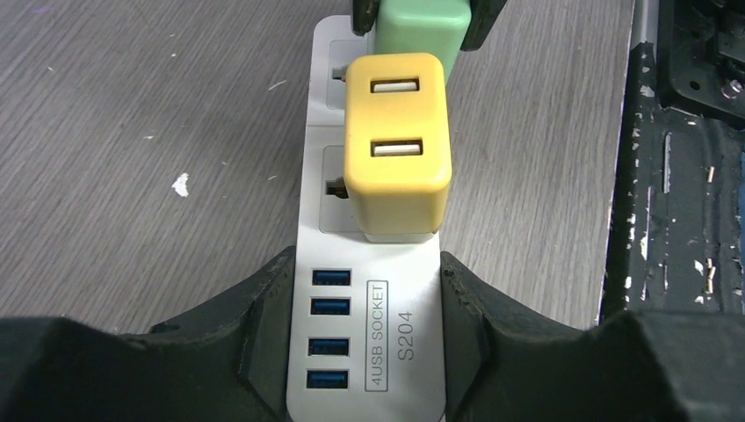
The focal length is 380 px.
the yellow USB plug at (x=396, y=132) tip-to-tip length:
54 millimetres
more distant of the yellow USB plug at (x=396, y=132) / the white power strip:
the white power strip
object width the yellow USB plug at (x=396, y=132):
25 millimetres
